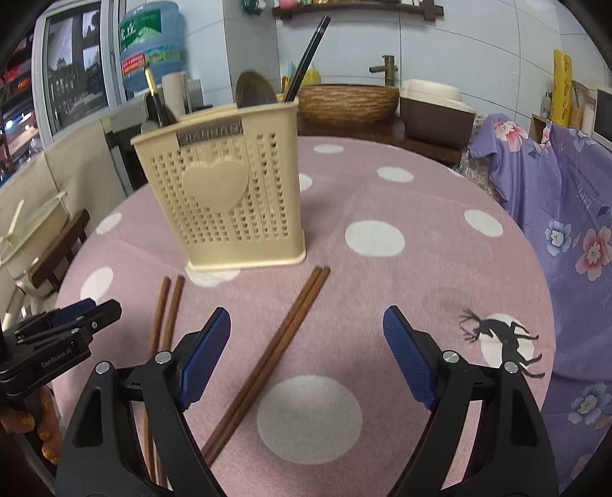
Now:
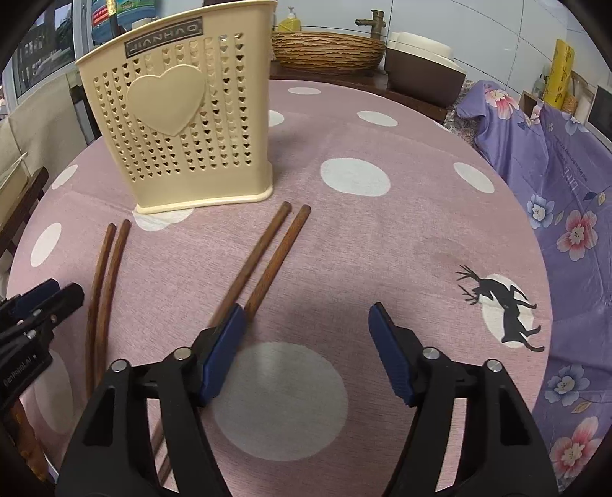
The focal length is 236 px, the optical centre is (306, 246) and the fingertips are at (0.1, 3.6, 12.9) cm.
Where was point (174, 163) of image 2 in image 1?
[224, 233]
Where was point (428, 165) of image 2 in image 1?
[439, 218]
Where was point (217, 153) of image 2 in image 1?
[259, 227]
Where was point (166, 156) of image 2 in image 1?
[218, 227]
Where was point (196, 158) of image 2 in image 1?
[243, 230]
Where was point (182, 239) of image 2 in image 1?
[232, 294]
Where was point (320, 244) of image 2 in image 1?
[344, 300]
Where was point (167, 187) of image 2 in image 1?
[217, 251]
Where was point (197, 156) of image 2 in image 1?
[244, 228]
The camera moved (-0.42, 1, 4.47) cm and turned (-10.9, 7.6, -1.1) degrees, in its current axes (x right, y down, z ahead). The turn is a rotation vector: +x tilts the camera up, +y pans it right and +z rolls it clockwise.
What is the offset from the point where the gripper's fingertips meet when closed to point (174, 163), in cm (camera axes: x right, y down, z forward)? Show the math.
Same point in image 1: (224, 233)
Lens distortion: too large to triangulate
Estimated depth: about 15.0 cm
Right of the camera: about -10.0 cm
Down from the camera: about -6.3 cm
Offset = (right, down, depth) - fingertips = (-10.0, -6.3, 15.0) - (0.1, 3.6, 12.9) = (-10.1, -9.9, 2.1) cm
Between the fingers? no
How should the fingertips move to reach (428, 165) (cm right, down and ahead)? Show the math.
Same point in image 1: (439, 218)
Lens distortion: significant, but it mostly cancels in the depth
With the camera's turn undone = (439, 218) rotated by (10.9, -7.6, 1.1) degrees = (406, 176)
Disparity in x = 406 - 428 = -22 px
Pixels from centre = 406 - 306 = 100 px
Depth = (focal length * move right - pixels from centre * move ahead) / disparity = (236 * (-0.42) - 100 * 4.47) / (-22) = (-99.12 - 447) / (-22) = -546.12 / (-22) = 24.8 cm
Right of the camera: about 14.8 cm
Down from the camera: about -9.9 cm
Offset = (right, down, depth) - fingertips = (14.8, -9.9, 24.8) - (0.1, 3.6, 12.9) = (14.7, -13.5, 11.9) cm
Between the fingers? no
